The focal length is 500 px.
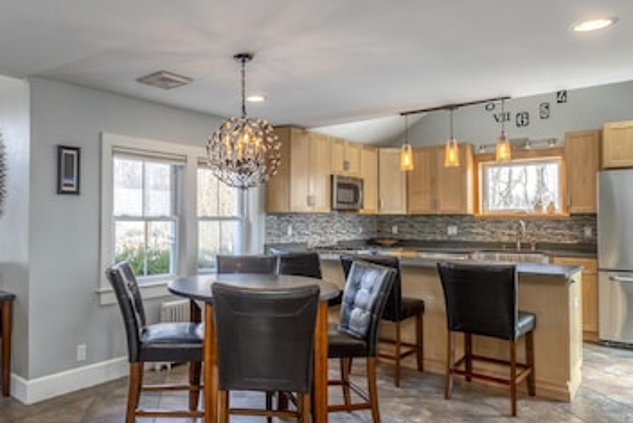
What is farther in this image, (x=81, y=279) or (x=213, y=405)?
(x=81, y=279)

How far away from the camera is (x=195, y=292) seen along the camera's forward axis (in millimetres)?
2570

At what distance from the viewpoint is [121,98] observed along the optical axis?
383 cm

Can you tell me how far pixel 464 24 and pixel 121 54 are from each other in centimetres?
192

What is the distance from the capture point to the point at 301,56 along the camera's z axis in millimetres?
3160

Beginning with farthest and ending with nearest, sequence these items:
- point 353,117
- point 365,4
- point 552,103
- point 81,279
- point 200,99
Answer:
point 552,103 → point 353,117 → point 200,99 → point 81,279 → point 365,4

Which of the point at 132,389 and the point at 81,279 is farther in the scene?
the point at 81,279

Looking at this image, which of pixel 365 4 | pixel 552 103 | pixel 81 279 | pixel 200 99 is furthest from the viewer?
pixel 552 103

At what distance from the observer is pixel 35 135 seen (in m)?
3.19

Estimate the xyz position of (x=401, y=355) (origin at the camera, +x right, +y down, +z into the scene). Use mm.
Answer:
(623, 1126, 4003)

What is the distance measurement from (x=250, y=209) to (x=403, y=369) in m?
2.13

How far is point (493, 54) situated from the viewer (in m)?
3.38

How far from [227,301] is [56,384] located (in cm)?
196

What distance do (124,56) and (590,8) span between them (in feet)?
8.01

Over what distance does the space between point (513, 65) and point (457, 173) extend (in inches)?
127

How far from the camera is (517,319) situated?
11.6 feet

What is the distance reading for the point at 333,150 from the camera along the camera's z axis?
6.02 meters

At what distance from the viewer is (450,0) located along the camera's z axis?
2535mm

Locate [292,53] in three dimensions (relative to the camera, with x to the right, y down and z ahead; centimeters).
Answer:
(-18, -95, 308)

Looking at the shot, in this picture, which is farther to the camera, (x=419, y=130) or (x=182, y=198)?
(x=419, y=130)

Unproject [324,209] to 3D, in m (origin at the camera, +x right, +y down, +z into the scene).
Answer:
(0.04, -0.01, 5.73)

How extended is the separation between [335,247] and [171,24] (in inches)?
174

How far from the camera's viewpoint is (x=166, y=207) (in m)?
4.27
